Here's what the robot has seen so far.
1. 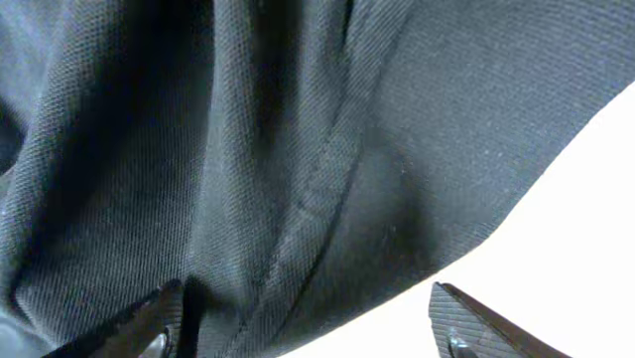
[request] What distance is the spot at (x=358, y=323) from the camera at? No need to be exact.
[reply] Around 13 centimetres.
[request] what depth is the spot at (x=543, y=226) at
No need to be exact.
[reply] Estimated at 10 centimetres.
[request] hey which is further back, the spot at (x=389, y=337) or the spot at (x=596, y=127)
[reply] I think the spot at (x=389, y=337).
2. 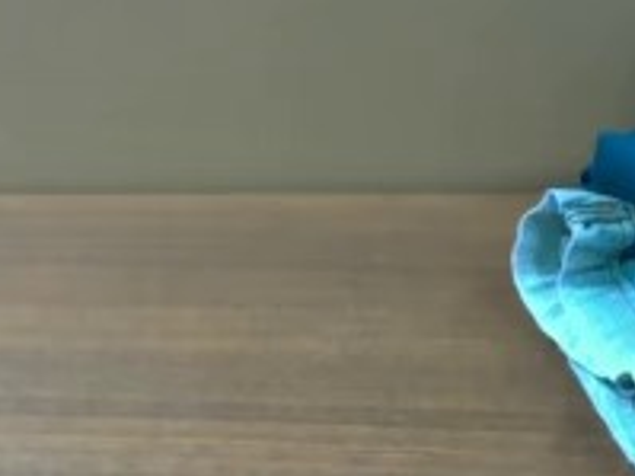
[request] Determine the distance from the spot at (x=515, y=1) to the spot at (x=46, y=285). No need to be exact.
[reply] They're about 30 centimetres apart.
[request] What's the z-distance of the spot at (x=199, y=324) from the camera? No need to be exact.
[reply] I'd estimate 52 centimetres.
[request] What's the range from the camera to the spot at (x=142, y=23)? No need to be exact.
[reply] I'd estimate 61 centimetres.
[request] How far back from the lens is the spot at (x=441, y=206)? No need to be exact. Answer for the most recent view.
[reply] About 62 centimetres from the camera.
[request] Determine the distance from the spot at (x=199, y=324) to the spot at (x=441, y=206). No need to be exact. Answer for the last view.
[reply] Looks like 18 centimetres.
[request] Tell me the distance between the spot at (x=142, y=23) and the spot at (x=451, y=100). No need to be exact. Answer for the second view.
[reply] 19 centimetres or so.
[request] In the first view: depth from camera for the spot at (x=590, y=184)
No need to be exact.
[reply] The camera is 9 centimetres from the spot at (x=590, y=184).
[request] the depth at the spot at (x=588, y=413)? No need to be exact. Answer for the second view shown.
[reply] 43 centimetres.
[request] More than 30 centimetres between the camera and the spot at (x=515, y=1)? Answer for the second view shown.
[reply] Yes
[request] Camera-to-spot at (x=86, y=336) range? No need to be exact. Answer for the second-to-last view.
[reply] 6 centimetres from the camera.
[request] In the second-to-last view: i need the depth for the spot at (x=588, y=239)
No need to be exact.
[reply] Roughly 10 centimetres.
